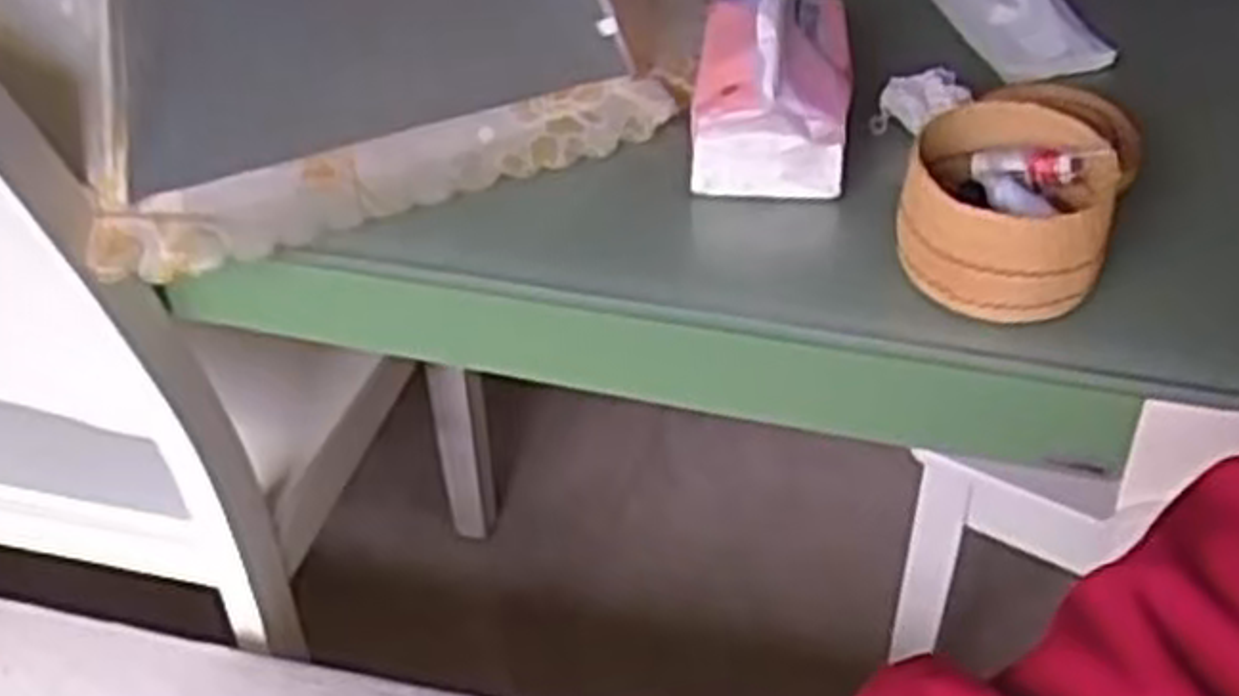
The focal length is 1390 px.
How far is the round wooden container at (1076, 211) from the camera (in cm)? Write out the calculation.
Edge pixels: (902, 179), (1135, 178)
Real size ≈ 12.9 cm
Apparent size = sqrt((1135 - 902)^2 + (179 - 178)^2) = 233 px
Distance from the camera = focal length * real size / apparent size = 1390 * 12.9 / 233 = 77.0 cm
